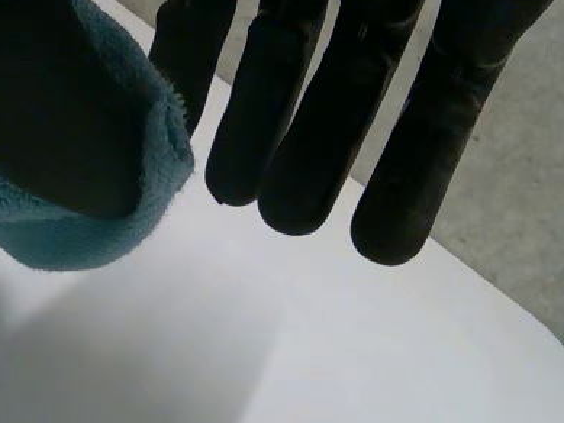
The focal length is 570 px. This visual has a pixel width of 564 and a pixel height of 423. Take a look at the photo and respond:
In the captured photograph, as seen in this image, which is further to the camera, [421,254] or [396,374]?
[421,254]

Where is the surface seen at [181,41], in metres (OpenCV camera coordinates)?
(-0.026, -0.043, 0.147)

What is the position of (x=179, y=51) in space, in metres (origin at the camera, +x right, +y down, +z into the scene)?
(-0.026, -0.041, 0.147)

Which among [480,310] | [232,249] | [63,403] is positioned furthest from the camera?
[480,310]

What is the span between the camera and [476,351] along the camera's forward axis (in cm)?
47.3

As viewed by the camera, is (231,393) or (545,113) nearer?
(231,393)

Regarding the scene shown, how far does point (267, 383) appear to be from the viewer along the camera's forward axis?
0.28m

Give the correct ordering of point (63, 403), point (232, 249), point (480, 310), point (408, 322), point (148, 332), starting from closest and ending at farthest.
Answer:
1. point (63, 403)
2. point (148, 332)
3. point (232, 249)
4. point (408, 322)
5. point (480, 310)

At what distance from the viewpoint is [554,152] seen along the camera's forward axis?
606 mm

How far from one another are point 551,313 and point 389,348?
35.4cm

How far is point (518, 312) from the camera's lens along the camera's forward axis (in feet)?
2.10

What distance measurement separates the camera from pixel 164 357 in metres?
0.25

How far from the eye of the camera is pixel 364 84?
135 millimetres

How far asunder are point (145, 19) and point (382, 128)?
294 mm

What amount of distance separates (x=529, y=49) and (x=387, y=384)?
38.9cm

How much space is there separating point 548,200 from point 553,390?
201 mm

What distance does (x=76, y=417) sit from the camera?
19.7 cm

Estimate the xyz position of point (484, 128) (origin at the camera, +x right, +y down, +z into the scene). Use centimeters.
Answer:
(20.4, -8.4, 61.4)

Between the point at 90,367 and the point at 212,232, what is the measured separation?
14.9cm

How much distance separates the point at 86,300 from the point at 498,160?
0.49m

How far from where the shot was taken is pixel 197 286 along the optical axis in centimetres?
30.3

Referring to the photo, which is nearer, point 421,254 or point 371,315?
point 371,315

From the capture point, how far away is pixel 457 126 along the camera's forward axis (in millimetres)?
124
